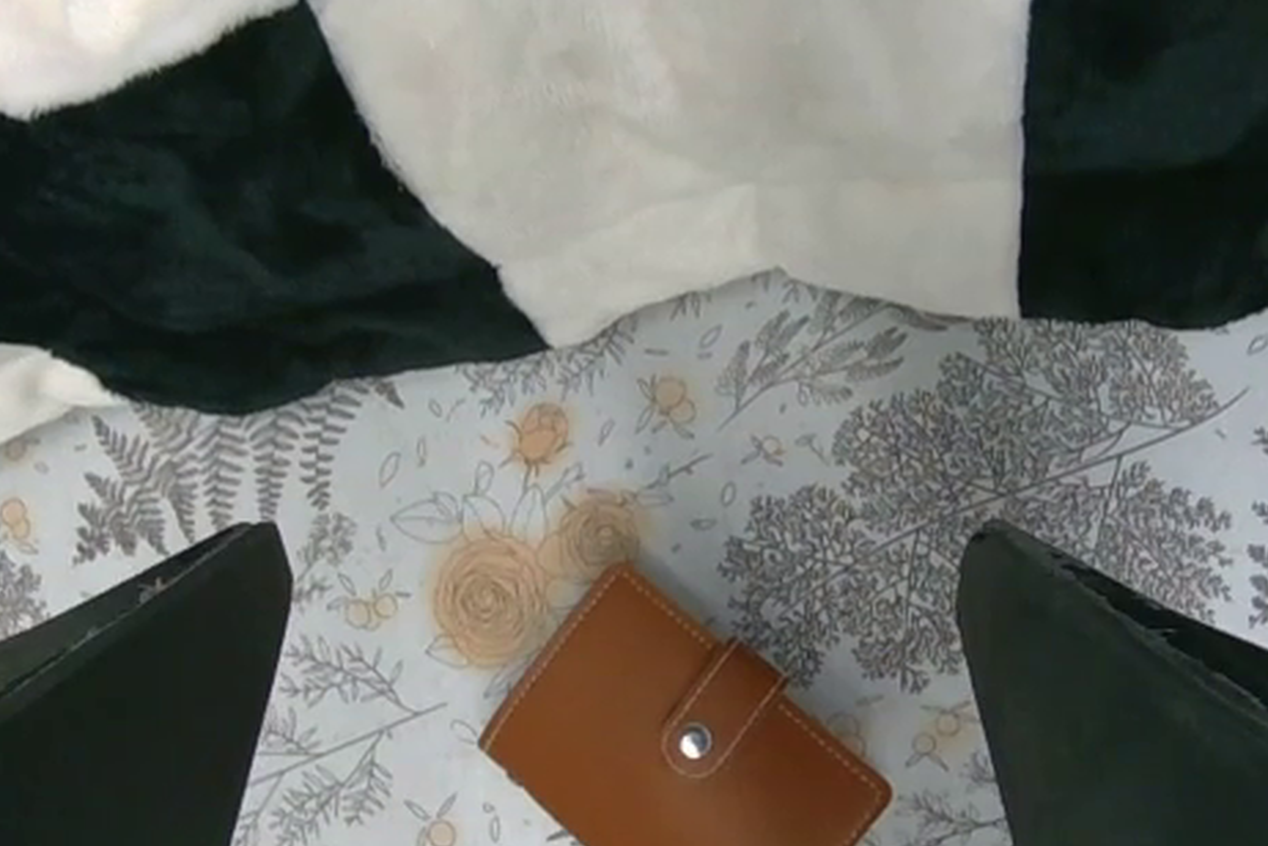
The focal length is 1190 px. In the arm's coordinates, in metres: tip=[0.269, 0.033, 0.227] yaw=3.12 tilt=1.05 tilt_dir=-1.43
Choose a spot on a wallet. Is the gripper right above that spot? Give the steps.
Wallet: at (649, 734)
Where the gripper would land: (829, 568)
Gap right in the picture ≈ -0.051 m
Gap up in the picture ≈ -0.047 m
Picture right, in the arm's axes = (cos(yaw), sin(yaw)) = (cos(3.12), sin(3.12)) = (-1.000, 0.022)
Picture up, in the arm's axes = (-sin(yaw), cos(yaw)) = (-0.022, -1.000)
Move = gap right × picture right + gap up × picture up = -0.051 × (-1.000, 0.022) + (-0.047) × (-0.022, -1.000) = (0.052, 0.046) m
New position = tip + move = (0.269, 0.033) + (0.052, 0.046) = (0.321, 0.079) m
Distance to move = √(0.052² + 0.046²) = 0.069 m
Lined up (within 0.02 m)? 0.069 ≥ 0.02, so no
